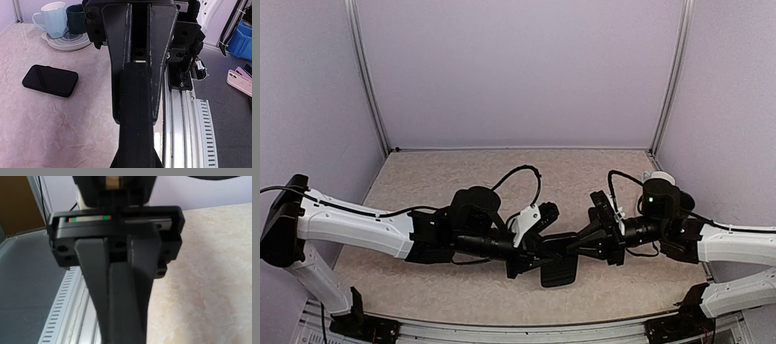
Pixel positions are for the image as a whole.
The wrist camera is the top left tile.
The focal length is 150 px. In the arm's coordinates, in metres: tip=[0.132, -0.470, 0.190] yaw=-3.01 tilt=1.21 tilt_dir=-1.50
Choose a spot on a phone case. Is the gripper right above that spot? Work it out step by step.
Phone case: pixel (135, 146)
Spot straight below the gripper: (135, 153)
Gap right in the image ≈ -0.009 m
Gap up in the image ≈ -0.013 m, after correcting for the viewing angle (in raw pixels, the point is above the landing spot)
Image right, in the arm's axes = (cos(yaw), sin(yaw)) = (cos(-3.01), sin(-3.01)) = (-0.991, -0.131)
Image up, in the arm's axes = (-sin(yaw), cos(yaw)) = (0.131, -0.991)
Move = gap right × image right + gap up × image up = -0.009 × (-0.991, -0.131) + (-0.013) × (0.131, -0.991) = (0.007, 0.014) m
New position = tip + move = (0.132, -0.470) + (0.007, 0.014) = (0.139, -0.456) m
Length of the move = √(0.007² + 0.014²) = 0.016 m
Lined up (within 0.02 m)? 0.016 < 0.02, so yes
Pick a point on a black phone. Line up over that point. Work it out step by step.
Black phone: pixel (50, 80)
Spot straight below the gripper: (135, 153)
Gap right in the image ≈ -0.186 m
Gap up in the image ≈ 0.201 m
Image right, in the arm's axes = (cos(yaw), sin(yaw)) = (cos(-3.01), sin(-3.01)) = (-0.991, -0.131)
Image up, in the arm's axes = (-sin(yaw), cos(yaw)) = (0.131, -0.991)
Move = gap right × image right + gap up × image up = -0.186 × (-0.991, -0.131) + 0.201 × (0.131, -0.991) = (0.211, -0.175) m
New position = tip + move = (0.132, -0.470) + (0.211, -0.175) = (0.343, -0.645) m
Length of the move = √(0.211² + (-0.175)²) = 0.274 m
Lined up before the move (within 0.02 m)? 0.274 ≥ 0.02, so no
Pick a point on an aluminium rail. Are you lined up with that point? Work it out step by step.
Aluminium rail: pixel (183, 117)
Spot straight below the gripper: (135, 153)
Gap right in the image ≈ 0.146 m
Gap up in the image ≈ 0.130 m
Image right, in the arm's axes = (cos(yaw), sin(yaw)) = (cos(-3.01), sin(-3.01)) = (-0.991, -0.131)
Image up, in the arm's axes = (-sin(yaw), cos(yaw)) = (0.131, -0.991)
Move = gap right × image right + gap up × image up = 0.146 × (-0.991, -0.131) + 0.130 × (0.131, -0.991) = (-0.128, -0.148) m
New position = tip + move = (0.132, -0.470) + (-0.128, -0.148) = (0.004, -0.618) m
Length of the move = √((-0.128)² + (-0.148)²) = 0.196 m
Lined up (within 0.02 m)? 0.196 ≥ 0.02, so no
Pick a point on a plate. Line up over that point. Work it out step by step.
Plate: pixel (66, 43)
Spot straight below the gripper: (135, 153)
Gap right in the image ≈ -0.190 m
Gap up in the image ≈ 0.357 m
Image right, in the arm's axes = (cos(yaw), sin(yaw)) = (cos(-3.01), sin(-3.01)) = (-0.991, -0.131)
Image up, in the arm's axes = (-sin(yaw), cos(yaw)) = (0.131, -0.991)
Move = gap right × image right + gap up × image up = -0.190 × (-0.991, -0.131) + 0.357 × (0.131, -0.991) = (0.235, -0.329) m
New position = tip + move = (0.132, -0.470) + (0.235, -0.329) = (0.367, -0.799) m
Length of the move = √(0.235² + (-0.329)²) = 0.404 m
Lined up before the move (within 0.02 m)? 0.404 ≥ 0.02, so no
